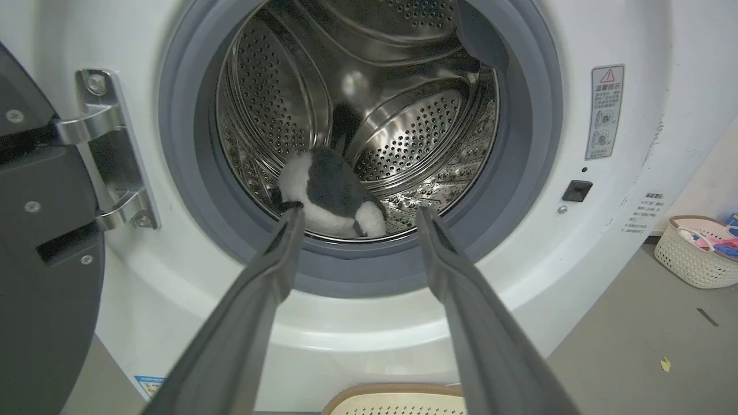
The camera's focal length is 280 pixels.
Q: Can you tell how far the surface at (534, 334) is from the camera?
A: 35.8cm
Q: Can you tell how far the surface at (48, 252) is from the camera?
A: 19.2cm
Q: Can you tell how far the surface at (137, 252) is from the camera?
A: 27.6cm
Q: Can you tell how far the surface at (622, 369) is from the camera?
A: 61.1cm
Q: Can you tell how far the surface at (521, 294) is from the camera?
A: 32.3cm
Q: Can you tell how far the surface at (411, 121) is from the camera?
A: 62.3cm
